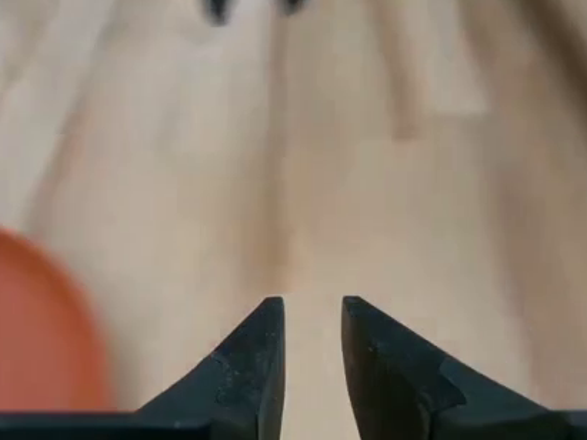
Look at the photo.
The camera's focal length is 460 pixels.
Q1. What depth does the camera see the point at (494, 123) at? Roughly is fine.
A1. 12 in

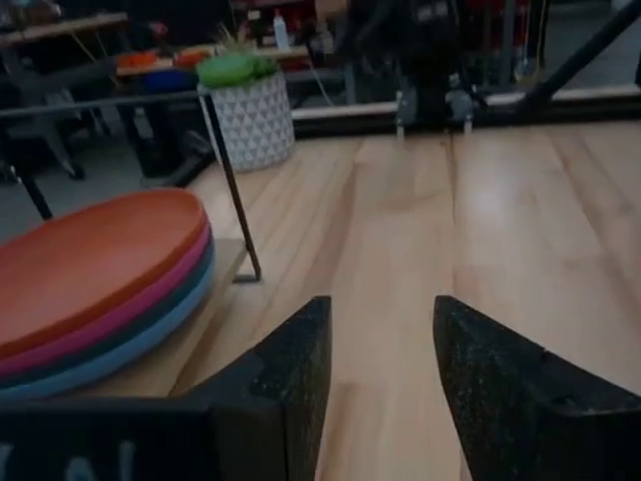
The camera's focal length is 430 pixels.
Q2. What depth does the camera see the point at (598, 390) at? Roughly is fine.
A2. 2 in

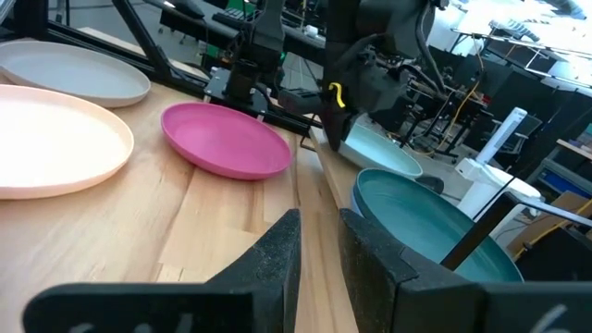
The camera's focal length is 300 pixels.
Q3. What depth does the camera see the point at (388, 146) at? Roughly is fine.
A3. 21 in

